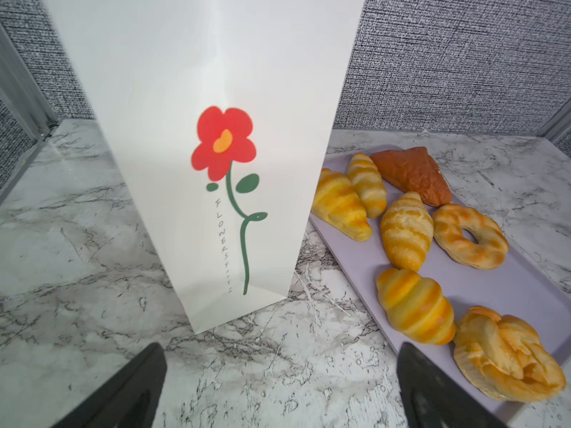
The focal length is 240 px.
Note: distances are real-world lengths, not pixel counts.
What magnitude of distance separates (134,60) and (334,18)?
7.3 centimetres

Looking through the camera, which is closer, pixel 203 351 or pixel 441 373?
pixel 441 373

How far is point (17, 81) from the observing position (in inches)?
15.64

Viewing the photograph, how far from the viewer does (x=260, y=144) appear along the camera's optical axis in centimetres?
12.6

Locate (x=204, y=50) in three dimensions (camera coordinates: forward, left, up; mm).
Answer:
(88, 30, 56)

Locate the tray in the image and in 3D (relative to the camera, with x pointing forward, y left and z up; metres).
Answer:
[519, 288], at (0.342, -0.327, -0.098)

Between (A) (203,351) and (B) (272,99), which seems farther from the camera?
(A) (203,351)

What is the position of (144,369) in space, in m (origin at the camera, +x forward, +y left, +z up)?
(0.078, 0.048, -0.049)

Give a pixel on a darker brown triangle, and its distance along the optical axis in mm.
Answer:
[411, 178], 408 mm

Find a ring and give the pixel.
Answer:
(469, 241)

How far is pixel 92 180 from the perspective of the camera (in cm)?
35.7

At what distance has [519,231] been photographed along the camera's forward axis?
417 millimetres

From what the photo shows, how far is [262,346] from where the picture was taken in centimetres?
25.4

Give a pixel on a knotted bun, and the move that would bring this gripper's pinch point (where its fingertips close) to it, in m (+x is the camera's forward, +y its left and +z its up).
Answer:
(507, 355), offset (0.146, -0.222, -0.078)

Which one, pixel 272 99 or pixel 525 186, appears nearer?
pixel 272 99

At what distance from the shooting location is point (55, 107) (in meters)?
0.454

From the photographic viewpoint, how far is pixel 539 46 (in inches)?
20.49

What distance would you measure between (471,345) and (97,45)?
0.355 metres

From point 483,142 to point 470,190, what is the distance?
0.662 ft

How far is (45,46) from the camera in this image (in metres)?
0.392

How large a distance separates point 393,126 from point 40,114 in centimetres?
73.6
